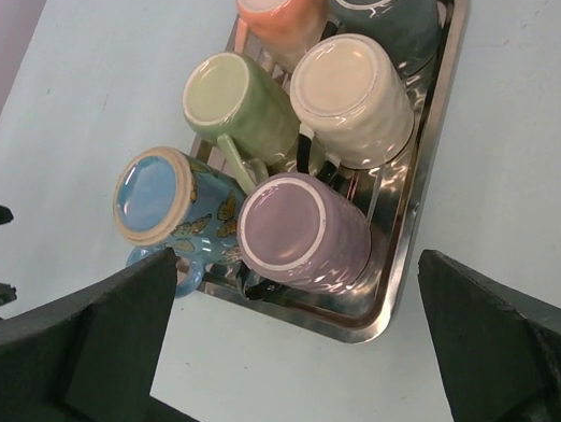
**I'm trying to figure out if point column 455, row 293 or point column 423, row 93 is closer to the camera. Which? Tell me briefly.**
Pretty sure it's point column 455, row 293.

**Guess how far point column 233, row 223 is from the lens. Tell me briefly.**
Estimated at 14.5 inches.

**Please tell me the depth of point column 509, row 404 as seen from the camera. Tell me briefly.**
I'd say 3.3 inches.

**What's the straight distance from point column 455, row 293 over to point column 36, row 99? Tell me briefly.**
My estimate is 28.5 inches.

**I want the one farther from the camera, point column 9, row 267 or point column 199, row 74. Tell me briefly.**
That's point column 9, row 267.

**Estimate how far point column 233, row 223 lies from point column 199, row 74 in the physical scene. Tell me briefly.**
It's about 5.4 inches.

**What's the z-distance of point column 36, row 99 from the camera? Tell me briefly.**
It's about 26.2 inches away.

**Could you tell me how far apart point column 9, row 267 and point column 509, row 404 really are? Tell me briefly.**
Best guess: 26.0 inches.

